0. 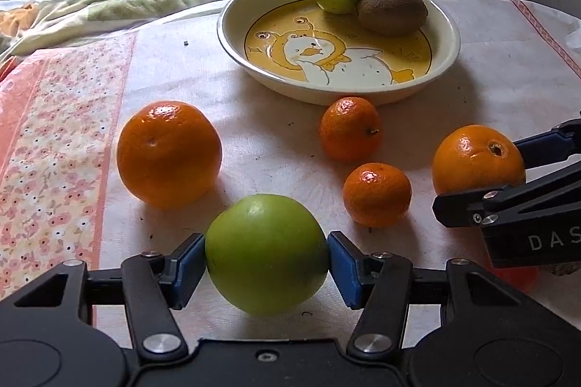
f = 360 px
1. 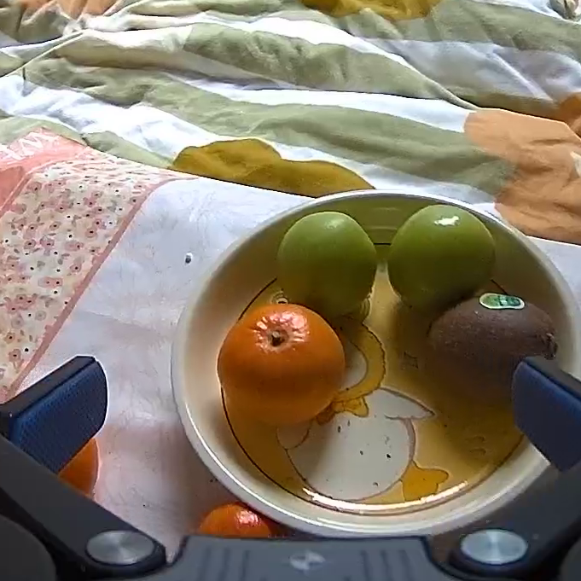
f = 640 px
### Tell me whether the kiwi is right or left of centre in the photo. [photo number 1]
Right.

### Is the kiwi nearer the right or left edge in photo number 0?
Right.

